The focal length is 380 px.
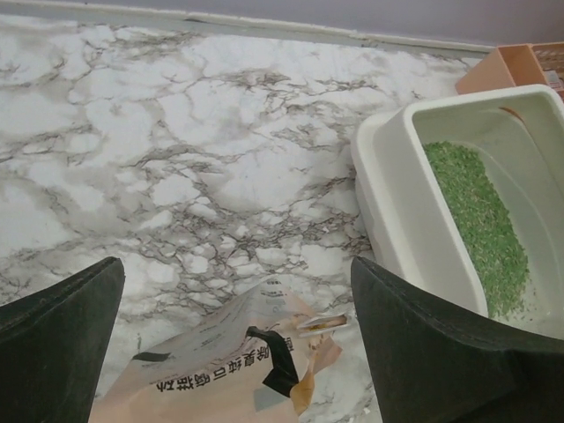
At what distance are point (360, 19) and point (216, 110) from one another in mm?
297

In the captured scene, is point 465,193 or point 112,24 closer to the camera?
point 112,24

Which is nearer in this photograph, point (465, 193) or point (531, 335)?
point (531, 335)

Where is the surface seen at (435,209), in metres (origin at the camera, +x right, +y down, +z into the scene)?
(0.156, -0.002, 0.400)

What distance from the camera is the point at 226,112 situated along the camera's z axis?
0.524m

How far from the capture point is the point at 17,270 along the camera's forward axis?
393 millimetres

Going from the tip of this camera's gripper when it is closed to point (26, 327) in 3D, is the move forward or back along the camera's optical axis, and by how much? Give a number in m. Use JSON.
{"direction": "back", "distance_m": 0.068}

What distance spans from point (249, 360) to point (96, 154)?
1.072ft

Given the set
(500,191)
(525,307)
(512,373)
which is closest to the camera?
(512,373)

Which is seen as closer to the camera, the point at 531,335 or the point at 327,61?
the point at 531,335

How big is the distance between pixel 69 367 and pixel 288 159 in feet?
1.472

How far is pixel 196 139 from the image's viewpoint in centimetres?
49.9

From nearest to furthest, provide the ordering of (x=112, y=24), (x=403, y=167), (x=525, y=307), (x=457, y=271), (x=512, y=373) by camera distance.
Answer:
(x=512, y=373) → (x=457, y=271) → (x=403, y=167) → (x=112, y=24) → (x=525, y=307)

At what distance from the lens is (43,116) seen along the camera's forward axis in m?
0.452

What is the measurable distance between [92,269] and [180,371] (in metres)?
0.168

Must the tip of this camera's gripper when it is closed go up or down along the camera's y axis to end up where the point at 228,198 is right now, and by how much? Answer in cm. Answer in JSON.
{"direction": "up", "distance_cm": 3.7}

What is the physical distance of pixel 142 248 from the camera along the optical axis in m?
0.437

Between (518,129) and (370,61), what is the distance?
0.780 ft

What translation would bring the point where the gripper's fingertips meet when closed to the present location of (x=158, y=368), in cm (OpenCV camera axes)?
(-7.4, 9.7, 12.8)

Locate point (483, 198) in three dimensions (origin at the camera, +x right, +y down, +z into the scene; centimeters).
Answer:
(29.8, -1.9, 58.7)

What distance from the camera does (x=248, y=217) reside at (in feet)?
1.594

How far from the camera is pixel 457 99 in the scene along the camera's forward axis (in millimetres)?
451

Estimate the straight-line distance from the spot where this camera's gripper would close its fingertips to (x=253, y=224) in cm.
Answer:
33.7

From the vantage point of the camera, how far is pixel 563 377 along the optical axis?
0.170 feet

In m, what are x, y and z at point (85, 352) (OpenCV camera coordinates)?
(-0.059, 0.042, 0.109)

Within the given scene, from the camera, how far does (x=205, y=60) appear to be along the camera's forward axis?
54.1 centimetres

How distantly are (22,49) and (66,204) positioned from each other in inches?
8.85
